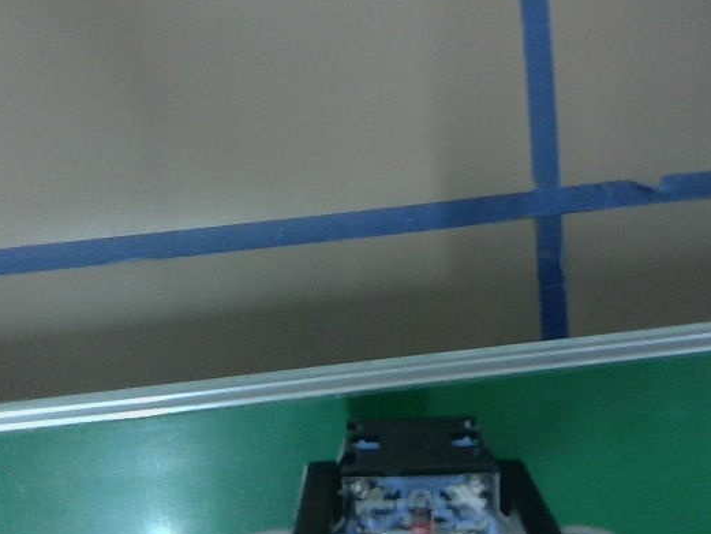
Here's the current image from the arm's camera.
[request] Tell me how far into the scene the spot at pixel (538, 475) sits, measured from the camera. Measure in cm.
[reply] That's 17.4 cm.
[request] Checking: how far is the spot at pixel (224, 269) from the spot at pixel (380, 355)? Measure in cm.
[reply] 6.8 cm or so.
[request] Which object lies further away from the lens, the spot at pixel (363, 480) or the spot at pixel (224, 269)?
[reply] The spot at pixel (224, 269) sits farther back.
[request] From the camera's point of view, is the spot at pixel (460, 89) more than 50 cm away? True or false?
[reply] false
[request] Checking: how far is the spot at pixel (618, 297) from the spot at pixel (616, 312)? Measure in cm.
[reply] It comes to 0.6 cm.
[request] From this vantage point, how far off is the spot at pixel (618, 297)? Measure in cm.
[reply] About 23.7 cm.
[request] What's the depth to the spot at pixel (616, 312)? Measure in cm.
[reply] Approximately 23.8 cm.
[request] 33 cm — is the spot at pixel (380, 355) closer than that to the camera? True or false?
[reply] true
